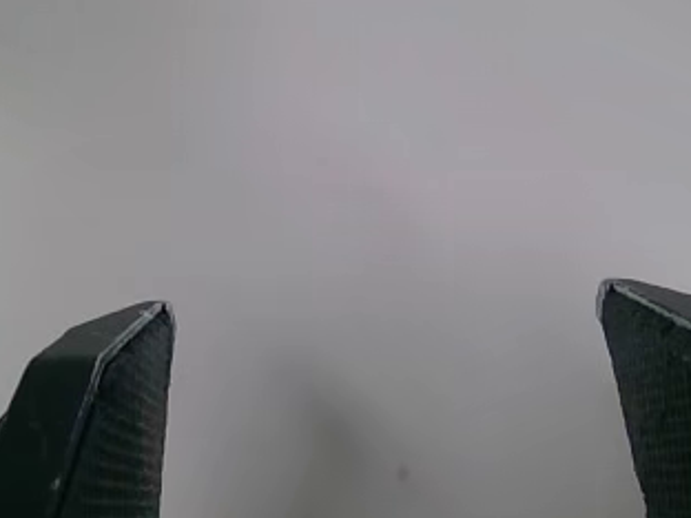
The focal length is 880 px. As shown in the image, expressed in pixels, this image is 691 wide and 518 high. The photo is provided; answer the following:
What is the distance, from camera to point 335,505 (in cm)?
13.9

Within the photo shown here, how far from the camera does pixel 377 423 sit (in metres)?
0.149

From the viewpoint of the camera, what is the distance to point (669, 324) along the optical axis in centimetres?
8.5

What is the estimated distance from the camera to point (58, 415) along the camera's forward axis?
0.223 feet

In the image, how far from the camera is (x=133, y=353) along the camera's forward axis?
0.081 metres

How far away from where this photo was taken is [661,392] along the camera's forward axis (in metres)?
0.087

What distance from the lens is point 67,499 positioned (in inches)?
2.45

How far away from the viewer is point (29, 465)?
0.064 metres

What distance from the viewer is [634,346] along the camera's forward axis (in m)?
0.095
